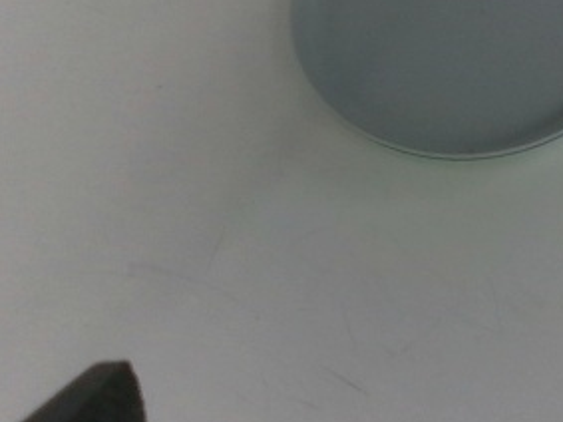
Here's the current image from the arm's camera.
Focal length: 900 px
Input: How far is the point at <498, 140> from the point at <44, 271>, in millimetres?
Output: 229 mm
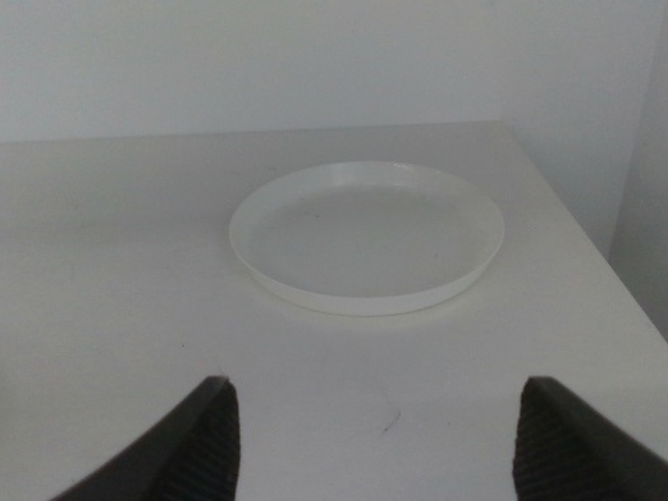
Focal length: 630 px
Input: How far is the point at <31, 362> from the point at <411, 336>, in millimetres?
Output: 212 mm
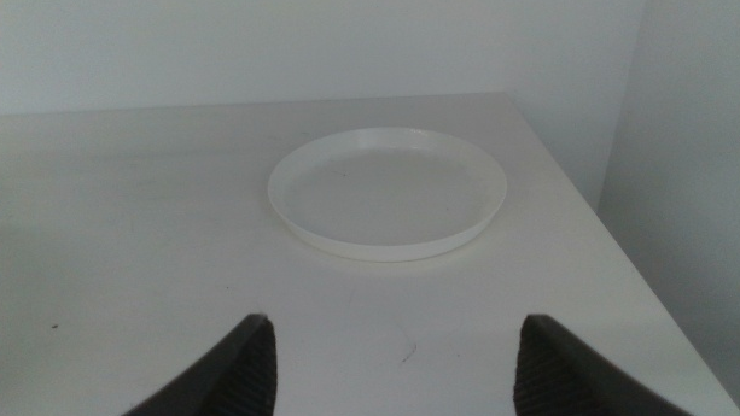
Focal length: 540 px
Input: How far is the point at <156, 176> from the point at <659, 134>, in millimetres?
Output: 499 mm
